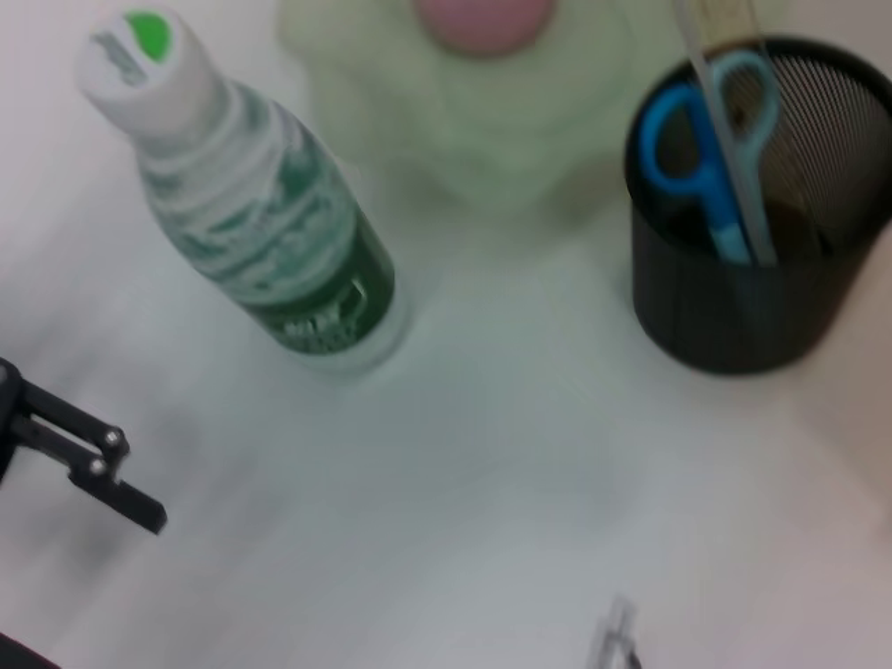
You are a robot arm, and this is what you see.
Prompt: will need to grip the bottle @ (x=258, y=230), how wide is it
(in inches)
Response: 2.2 in.

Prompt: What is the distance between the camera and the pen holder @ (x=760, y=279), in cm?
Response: 25.5 cm.

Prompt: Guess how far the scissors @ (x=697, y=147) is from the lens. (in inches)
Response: 11.0 in.

